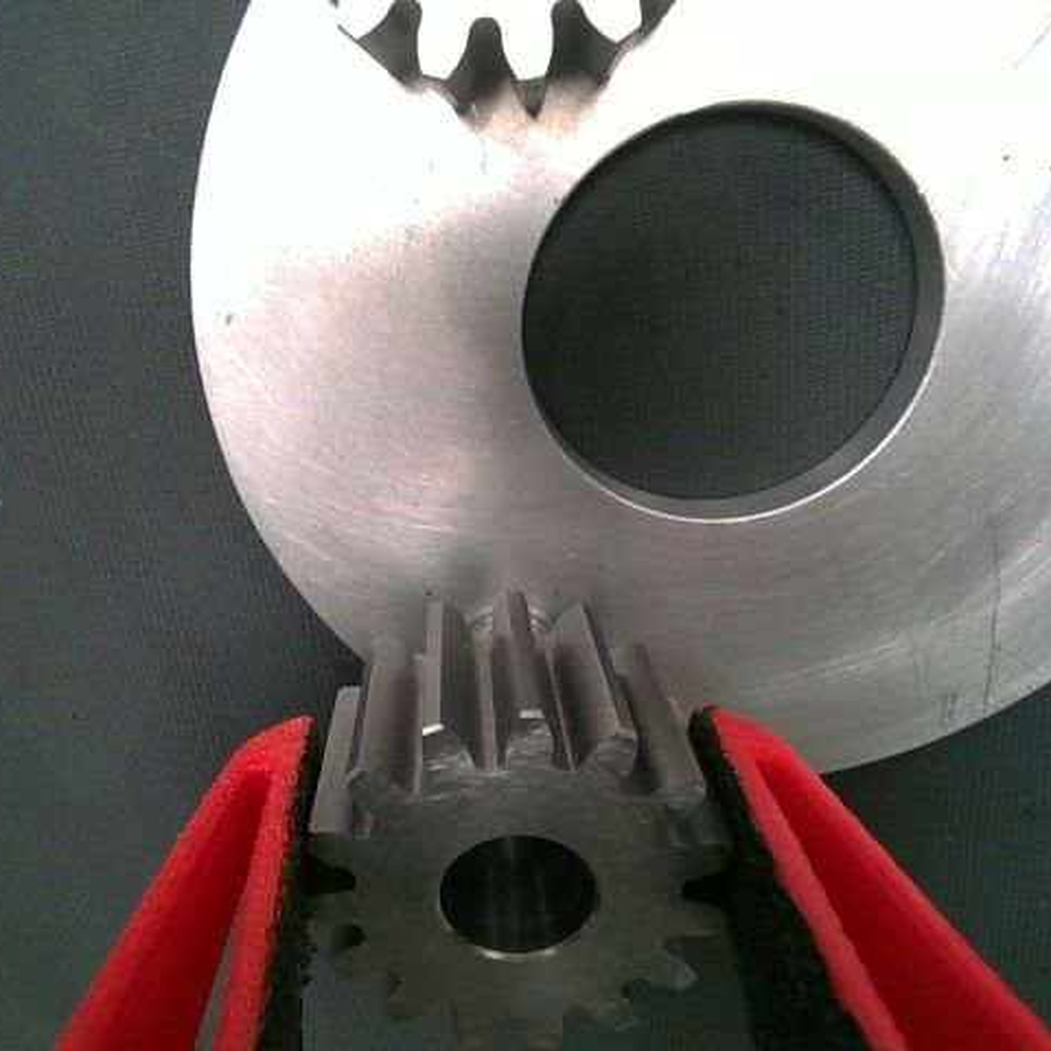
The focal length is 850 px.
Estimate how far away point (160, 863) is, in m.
0.155
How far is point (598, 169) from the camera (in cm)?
10.4
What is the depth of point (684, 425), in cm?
11.4
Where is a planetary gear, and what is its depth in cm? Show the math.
Position in the image: (517, 822)
Opposite edges: (312, 818), (721, 818)
Span in pixels = 721 − 312 = 409 px
Physical span ≈ 3.9 cm
Distance from the camera = focal length × physical span / span in pixels = 850 × 3.9 / 409 = 8.1 cm
